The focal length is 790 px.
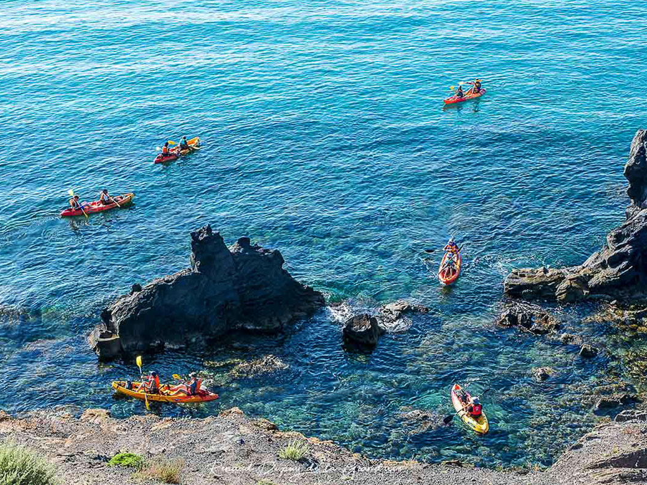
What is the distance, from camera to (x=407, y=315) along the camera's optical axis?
5680cm

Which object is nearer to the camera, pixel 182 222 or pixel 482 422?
pixel 482 422

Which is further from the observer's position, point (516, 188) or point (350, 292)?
point (516, 188)

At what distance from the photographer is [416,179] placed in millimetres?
78005

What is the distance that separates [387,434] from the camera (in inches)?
1786

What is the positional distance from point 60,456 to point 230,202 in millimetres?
39714

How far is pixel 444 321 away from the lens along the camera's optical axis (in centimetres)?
5606

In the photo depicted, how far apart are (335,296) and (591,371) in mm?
19206

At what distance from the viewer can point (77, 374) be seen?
5200 centimetres

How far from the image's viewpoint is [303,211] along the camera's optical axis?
2878 inches

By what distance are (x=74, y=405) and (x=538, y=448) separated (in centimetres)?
2794

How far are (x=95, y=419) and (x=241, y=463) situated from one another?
11.7 meters

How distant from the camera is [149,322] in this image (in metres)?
53.7

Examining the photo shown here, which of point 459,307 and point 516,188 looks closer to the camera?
point 459,307

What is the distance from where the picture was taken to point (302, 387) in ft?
164

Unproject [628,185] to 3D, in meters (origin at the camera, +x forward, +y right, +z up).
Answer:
(67.04, 25.73, 4.83)

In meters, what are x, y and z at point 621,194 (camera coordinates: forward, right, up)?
(71.81, 26.90, 4.30)

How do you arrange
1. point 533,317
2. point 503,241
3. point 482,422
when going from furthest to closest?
point 503,241
point 533,317
point 482,422

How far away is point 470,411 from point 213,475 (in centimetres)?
1573

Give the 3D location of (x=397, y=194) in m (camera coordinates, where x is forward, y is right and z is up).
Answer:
(75.29, 7.03, 4.53)

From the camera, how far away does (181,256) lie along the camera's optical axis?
217ft

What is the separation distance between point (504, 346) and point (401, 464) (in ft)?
46.2

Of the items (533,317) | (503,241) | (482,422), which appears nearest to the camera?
(482,422)
